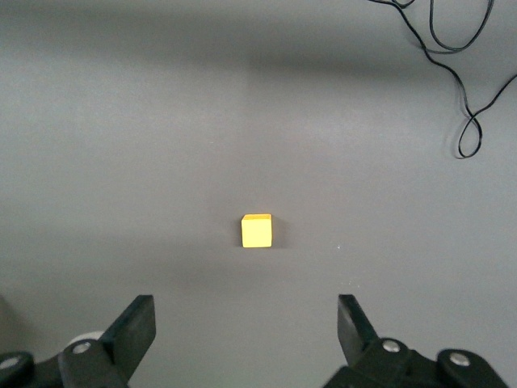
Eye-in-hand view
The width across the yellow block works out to 5.1 centimeters.
